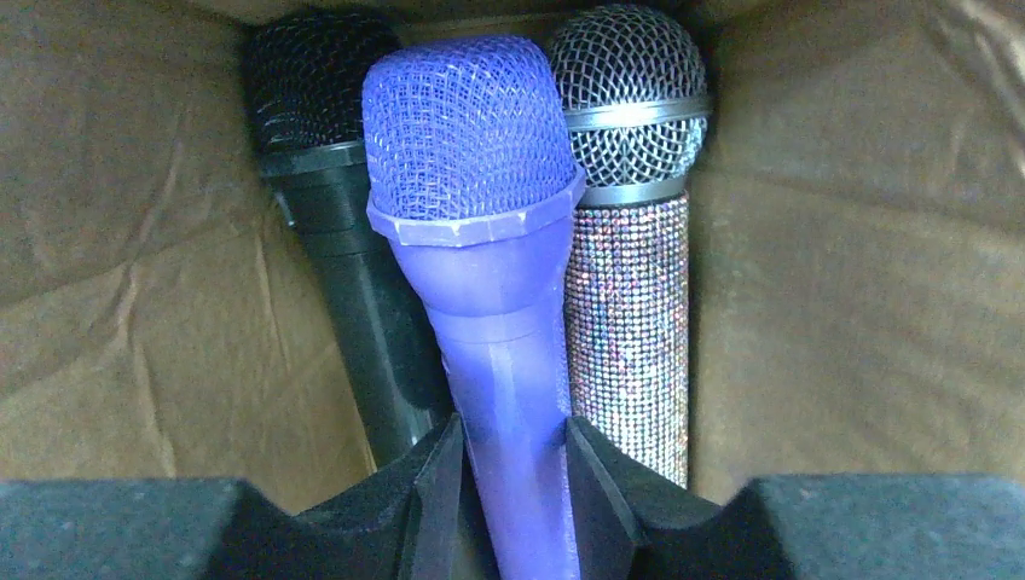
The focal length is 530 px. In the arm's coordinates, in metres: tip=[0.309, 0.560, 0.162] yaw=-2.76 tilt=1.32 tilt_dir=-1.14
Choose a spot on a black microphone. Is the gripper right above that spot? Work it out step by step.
Black microphone: pixel (317, 145)
Going straight down, the gripper lands at: (513, 425)
Error right in the picture ≈ -0.034 m
Error up in the picture ≈ 0.047 m
Picture right, in the arm's axes = (cos(yaw), sin(yaw)) = (cos(-2.76), sin(-2.76)) = (-0.928, -0.372)
Picture up, in the arm's axes = (-sin(yaw), cos(yaw)) = (0.372, -0.928)
Move = error right × picture right + error up × picture up = -0.034 × (-0.928, -0.372) + 0.047 × (0.372, -0.928) = (0.049, -0.031) m
Goal = tip + move = (0.309, 0.560) + (0.049, -0.031) = (0.358, 0.529) m
Distance to move = √(0.049² + (-0.031)²) = 0.058 m
Lined up (within 0.02 m)? 0.058 ≥ 0.02, so no
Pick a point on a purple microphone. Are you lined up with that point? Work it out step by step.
Purple microphone: pixel (472, 169)
Going straight down, the gripper lands at: (513, 425)
Error right in the picture ≈ 0.005 m (measured parallel to the ground, though from here the point appears left of the landing spot)
Error up in the picture ≈ 0.027 m
Picture right, in the arm's axes = (cos(yaw), sin(yaw)) = (cos(-2.76), sin(-2.76)) = (-0.928, -0.372)
Picture up, in the arm's axes = (-sin(yaw), cos(yaw)) = (0.372, -0.928)
Move = error right × picture right + error up × picture up = 0.005 × (-0.928, -0.372) + 0.027 × (0.372, -0.928) = (0.005, -0.027) m
Goal = tip + move = (0.309, 0.560) + (0.005, -0.027) = (0.314, 0.533) m
Distance to move = √(0.005² + (-0.027)²) = 0.027 m
Lined up (within 0.02 m)? 0.027 ≥ 0.02, so no
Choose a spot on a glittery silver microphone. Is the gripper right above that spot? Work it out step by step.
Glittery silver microphone: pixel (630, 291)
Going straight down, the gripper lands at: (513, 425)
Error right in the picture ≈ 0.035 m
Error up in the picture ≈ 0.026 m
Picture right, in the arm's axes = (cos(yaw), sin(yaw)) = (cos(-2.76), sin(-2.76)) = (-0.928, -0.372)
Picture up, in the arm's axes = (-sin(yaw), cos(yaw)) = (0.372, -0.928)
Move = error right × picture right + error up × picture up = 0.035 × (-0.928, -0.372) + 0.026 × (0.372, -0.928) = (-0.023, -0.037) m
Goal = tip + move = (0.309, 0.560) + (-0.023, -0.037) = (0.286, 0.523) m
Distance to move = √((-0.023)² + (-0.037)²) = 0.044 m
Lined up (within 0.02 m)? 0.044 ≥ 0.02, so no
